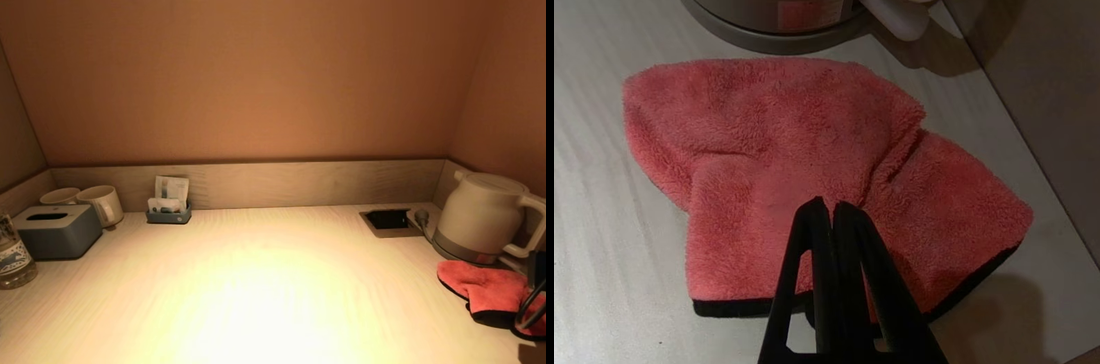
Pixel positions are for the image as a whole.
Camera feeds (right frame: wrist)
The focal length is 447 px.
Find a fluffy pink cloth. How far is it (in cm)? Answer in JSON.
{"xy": [812, 164], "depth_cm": 19.5}
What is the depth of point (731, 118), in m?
0.21
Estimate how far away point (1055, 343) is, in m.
0.23
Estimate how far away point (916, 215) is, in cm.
20.7
